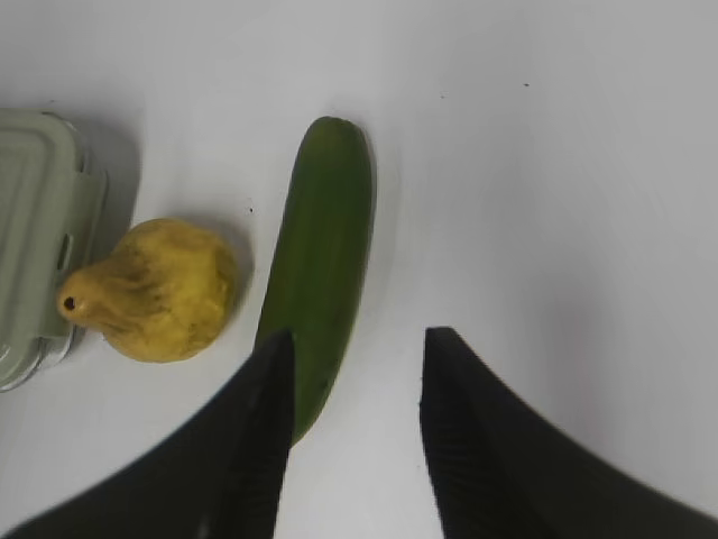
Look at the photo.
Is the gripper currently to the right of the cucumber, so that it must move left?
yep
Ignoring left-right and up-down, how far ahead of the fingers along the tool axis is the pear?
approx. 131 mm
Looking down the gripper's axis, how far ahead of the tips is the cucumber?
approx. 143 mm
